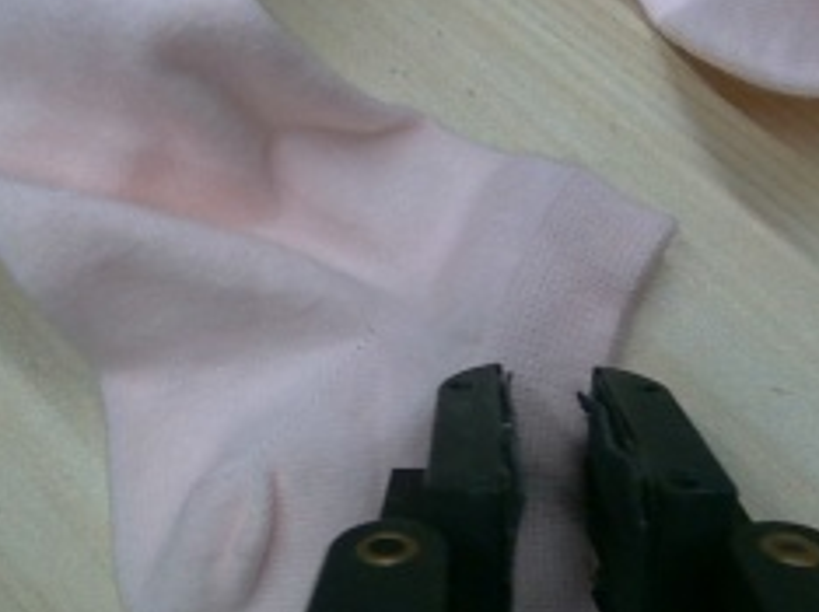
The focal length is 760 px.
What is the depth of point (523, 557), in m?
0.090
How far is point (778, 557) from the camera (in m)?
0.068
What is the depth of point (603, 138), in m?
0.131
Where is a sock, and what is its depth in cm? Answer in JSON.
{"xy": [285, 253], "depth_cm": 11.5}
